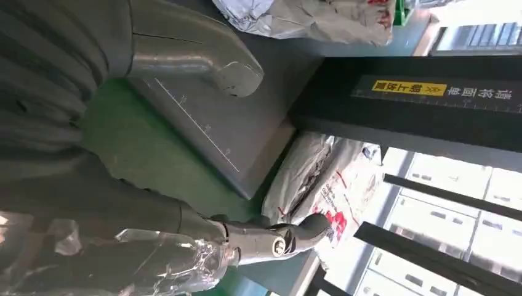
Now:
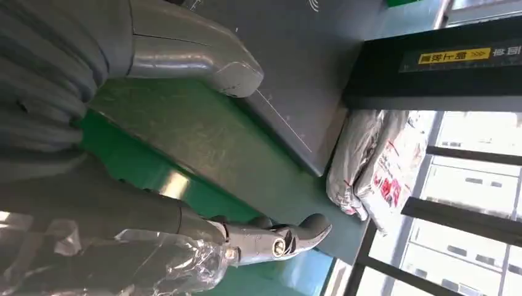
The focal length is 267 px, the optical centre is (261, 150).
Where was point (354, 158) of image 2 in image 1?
[293, 184]
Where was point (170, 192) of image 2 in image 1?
hidden
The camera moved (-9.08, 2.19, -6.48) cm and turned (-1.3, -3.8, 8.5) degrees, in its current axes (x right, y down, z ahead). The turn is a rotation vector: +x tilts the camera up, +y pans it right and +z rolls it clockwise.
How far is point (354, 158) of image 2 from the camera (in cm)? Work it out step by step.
Same point in image 1: (293, 184)
Lens distortion: small
With the camera's turn undone = (293, 184) rotated by (1.3, 3.8, -8.5) degrees = (315, 172)
Disparity in x = 315 − 354 = -39 px
Pixels from centre = 315 − 261 = 54 px
Depth = (focal length × move right − pixels from centre × move ahead) ÷ disparity = (267 × (-9.08) − 54 × (-6.48)) ÷ (-39) = (-2424.36 − (-349.92)) ÷ (-39) = -2074.44 ÷ (-39) = 53.2 cm
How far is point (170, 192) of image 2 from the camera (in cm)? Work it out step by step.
Same point in image 1: hidden, so can't triangulate
Depth by eye ≈ 35.7 cm
